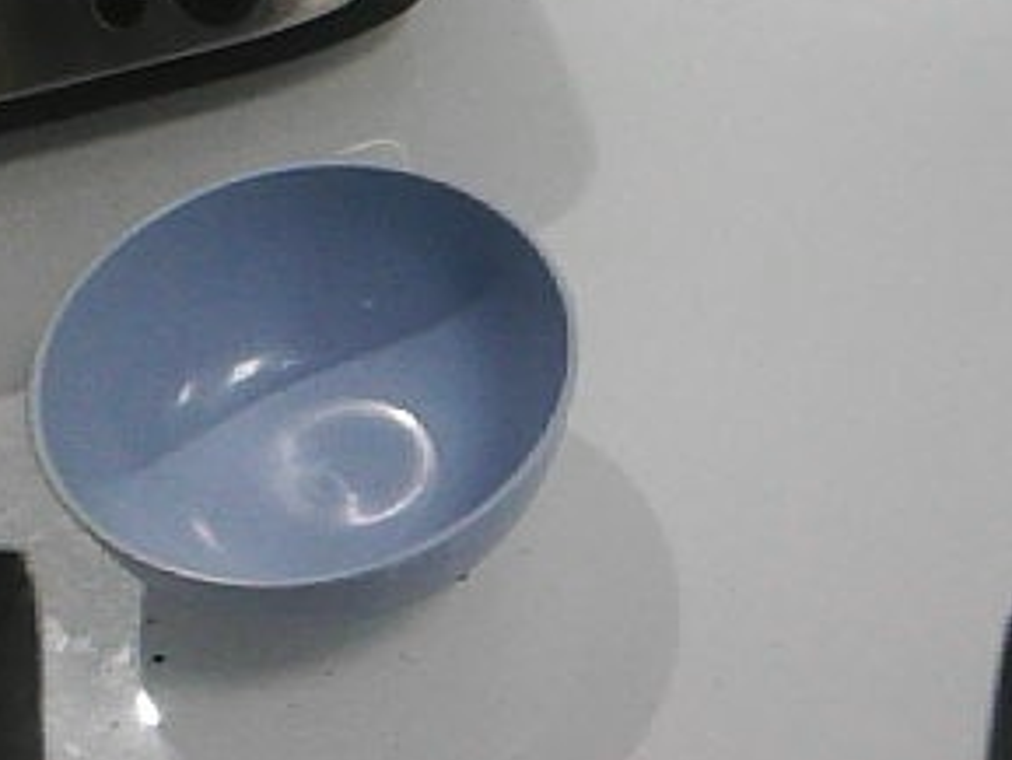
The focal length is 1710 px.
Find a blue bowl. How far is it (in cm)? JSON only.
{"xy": [302, 387], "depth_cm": 47.4}
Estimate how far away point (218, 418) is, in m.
0.47
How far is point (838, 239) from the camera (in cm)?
51.1
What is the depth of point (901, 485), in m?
0.45
